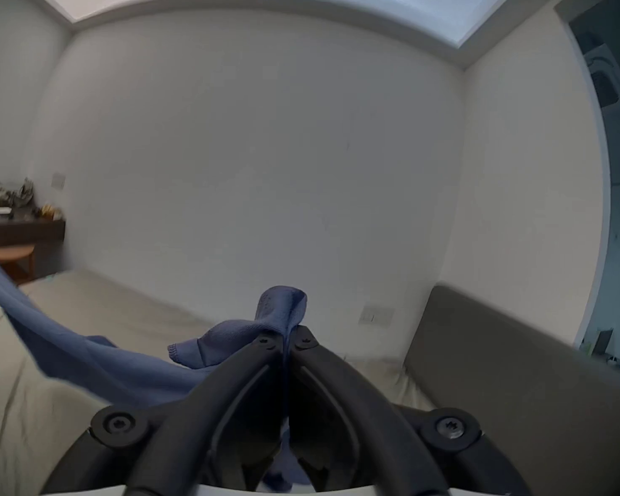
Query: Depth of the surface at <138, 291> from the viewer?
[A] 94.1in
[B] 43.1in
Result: B
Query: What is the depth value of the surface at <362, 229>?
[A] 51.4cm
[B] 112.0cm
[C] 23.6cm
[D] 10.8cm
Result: B
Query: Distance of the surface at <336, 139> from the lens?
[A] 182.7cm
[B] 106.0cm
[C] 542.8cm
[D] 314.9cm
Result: B
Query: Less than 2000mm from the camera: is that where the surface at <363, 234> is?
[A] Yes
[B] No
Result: A
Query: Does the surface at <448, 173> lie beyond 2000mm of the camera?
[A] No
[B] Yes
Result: A
